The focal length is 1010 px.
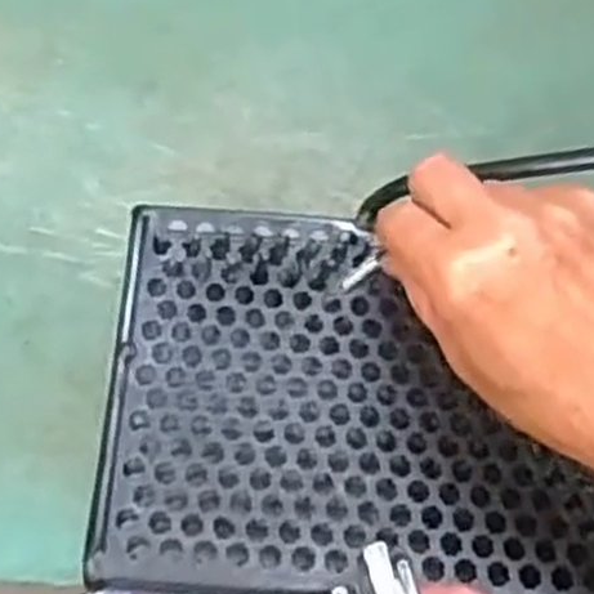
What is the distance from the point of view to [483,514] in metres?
0.390

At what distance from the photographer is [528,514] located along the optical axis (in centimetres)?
39.1

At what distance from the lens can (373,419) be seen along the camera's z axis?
1.308 ft

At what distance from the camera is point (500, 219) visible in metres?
0.322

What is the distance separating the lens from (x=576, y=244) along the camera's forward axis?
320 millimetres

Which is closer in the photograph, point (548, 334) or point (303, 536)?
point (548, 334)

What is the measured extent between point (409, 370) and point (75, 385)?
0.154 metres

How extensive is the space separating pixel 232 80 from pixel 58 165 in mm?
96

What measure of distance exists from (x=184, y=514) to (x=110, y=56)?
9.53 inches

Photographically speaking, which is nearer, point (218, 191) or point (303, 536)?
point (303, 536)

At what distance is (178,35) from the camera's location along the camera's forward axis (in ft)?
1.650

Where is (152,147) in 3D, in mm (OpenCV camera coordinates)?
(-72, -74, 492)

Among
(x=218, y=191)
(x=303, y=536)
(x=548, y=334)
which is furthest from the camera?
(x=218, y=191)

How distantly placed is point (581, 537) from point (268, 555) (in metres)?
0.116

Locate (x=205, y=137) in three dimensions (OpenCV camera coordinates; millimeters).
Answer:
(-46, -80, 495)

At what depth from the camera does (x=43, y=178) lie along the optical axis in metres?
0.485

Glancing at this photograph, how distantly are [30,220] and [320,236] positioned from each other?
0.150 m

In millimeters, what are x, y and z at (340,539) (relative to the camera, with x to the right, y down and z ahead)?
(16, 86, 382)

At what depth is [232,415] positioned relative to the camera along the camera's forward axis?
1.291 ft

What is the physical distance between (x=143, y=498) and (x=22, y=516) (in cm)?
9.0

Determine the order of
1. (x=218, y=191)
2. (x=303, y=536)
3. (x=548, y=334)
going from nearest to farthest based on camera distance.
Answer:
(x=548, y=334)
(x=303, y=536)
(x=218, y=191)

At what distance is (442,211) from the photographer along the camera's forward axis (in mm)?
339
